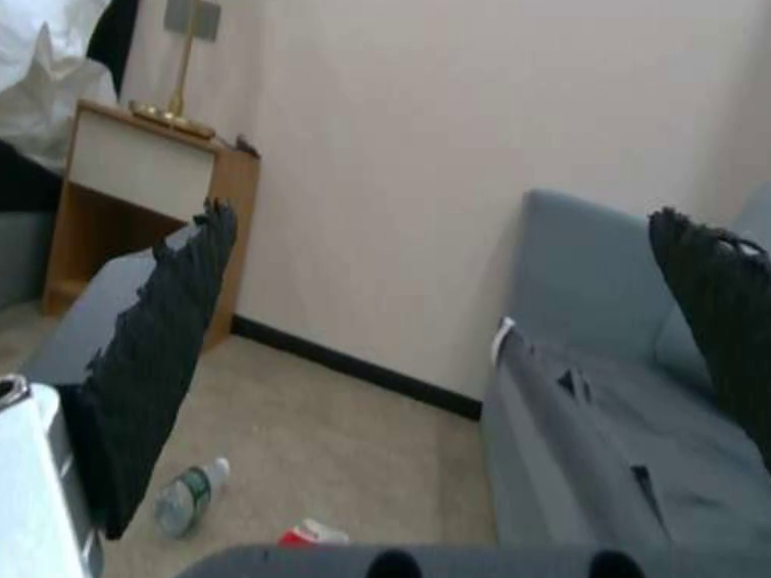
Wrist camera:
What's the range from the camera to the bottle near (183, 500)?
Answer: 76.1 centimeters
